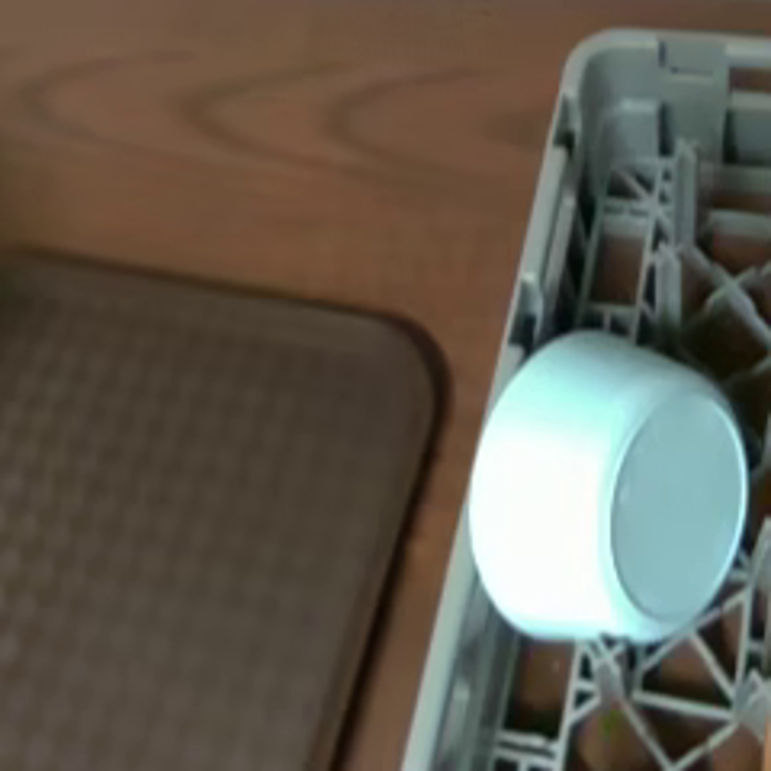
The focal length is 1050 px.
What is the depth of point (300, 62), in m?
0.636
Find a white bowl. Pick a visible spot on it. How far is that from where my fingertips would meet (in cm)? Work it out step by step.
Where the fingertips would meet: at (495, 637), depth ~ 9.5 cm
White bowl: at (611, 480), depth ~ 35.2 cm
Ahead = object depth - fingertip depth = 35.2 - 9.5 = 25.7 cm
Right of the fingertips ~ 3.9 cm
Down from the fingertips ~ 4.1 cm
Straight-line distance = sqrt(ahead**2 + right**2 + down**2) = sqrt(25.7**2 + 3.9**2 + 4.1**2) = 26.3 cm
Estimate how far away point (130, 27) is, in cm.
67.2
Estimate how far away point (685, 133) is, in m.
0.523
